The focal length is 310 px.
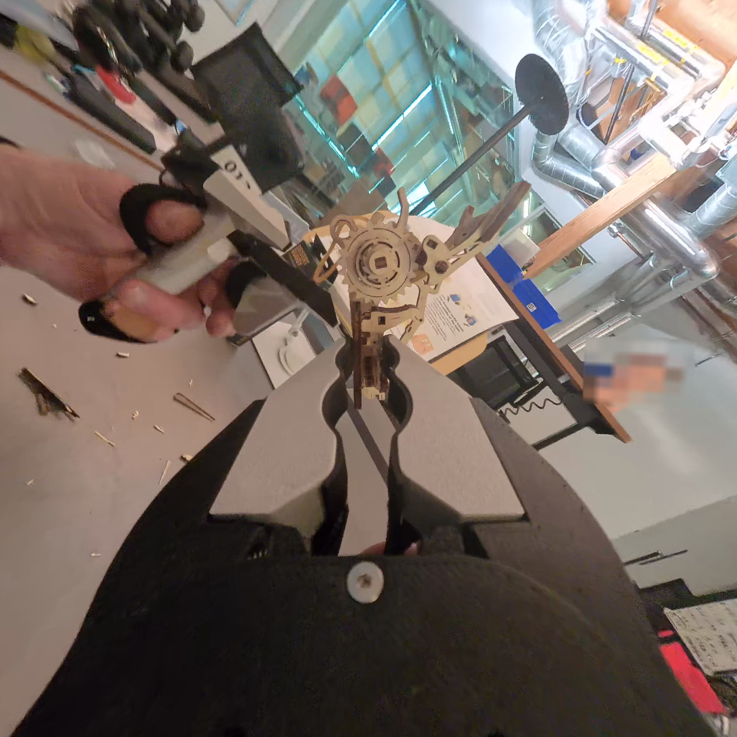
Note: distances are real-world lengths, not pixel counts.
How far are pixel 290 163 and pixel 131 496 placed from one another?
314 mm

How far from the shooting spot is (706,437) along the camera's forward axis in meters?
3.457

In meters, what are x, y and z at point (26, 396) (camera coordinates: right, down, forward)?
(-0.282, 0.023, 0.255)

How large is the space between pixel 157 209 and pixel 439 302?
0.465 meters

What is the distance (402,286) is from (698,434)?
506.8 cm

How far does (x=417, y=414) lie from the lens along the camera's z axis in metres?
0.088

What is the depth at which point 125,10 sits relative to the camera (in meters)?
0.784

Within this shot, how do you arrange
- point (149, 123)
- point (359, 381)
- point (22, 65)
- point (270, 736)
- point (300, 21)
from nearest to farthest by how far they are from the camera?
point (270, 736), point (359, 381), point (22, 65), point (149, 123), point (300, 21)

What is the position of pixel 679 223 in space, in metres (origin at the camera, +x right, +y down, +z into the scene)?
(2.387, -1.113, 2.375)

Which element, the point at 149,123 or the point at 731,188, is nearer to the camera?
the point at 149,123

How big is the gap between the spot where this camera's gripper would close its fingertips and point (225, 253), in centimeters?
10.6

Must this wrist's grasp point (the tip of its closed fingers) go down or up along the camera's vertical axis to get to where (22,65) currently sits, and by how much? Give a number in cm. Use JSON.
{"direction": "up", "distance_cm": 45.5}

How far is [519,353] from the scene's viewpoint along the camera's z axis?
3624 millimetres

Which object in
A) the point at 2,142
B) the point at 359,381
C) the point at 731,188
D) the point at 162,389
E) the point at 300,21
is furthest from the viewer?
the point at 300,21

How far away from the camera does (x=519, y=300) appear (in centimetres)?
167.2

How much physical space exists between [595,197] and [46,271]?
4200 mm

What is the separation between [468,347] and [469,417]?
486mm

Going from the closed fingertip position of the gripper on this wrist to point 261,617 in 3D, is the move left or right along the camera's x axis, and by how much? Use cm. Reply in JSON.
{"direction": "left", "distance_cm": 1.6}

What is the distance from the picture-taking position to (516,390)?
2.269 metres

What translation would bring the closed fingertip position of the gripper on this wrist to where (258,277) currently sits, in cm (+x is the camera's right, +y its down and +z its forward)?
(-7.7, -4.8, 6.1)

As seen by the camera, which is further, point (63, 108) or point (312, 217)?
point (312, 217)

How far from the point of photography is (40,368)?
27.3 centimetres

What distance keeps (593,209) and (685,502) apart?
3542mm

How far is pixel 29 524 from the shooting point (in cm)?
21.5

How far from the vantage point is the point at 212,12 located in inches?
141.28

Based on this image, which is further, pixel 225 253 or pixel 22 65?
pixel 22 65

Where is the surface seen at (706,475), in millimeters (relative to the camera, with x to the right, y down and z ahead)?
(3788, 1199, 3469)
